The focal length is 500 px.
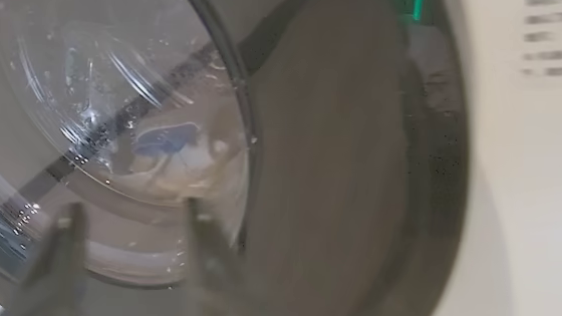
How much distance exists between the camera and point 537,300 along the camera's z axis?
0.782ft

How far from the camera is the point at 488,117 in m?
0.202

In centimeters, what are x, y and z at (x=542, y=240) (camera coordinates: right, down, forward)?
(9.7, 3.2, 22.1)

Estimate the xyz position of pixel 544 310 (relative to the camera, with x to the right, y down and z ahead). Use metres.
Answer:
(0.106, 0.064, 0.240)

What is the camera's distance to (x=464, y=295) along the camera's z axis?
25.1 centimetres

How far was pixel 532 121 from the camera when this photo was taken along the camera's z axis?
19.6 cm

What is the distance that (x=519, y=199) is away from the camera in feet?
0.706

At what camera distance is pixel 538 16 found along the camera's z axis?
176 mm

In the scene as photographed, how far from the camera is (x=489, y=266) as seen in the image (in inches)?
9.35

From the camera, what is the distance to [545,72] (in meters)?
0.186

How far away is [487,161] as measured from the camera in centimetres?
21.1
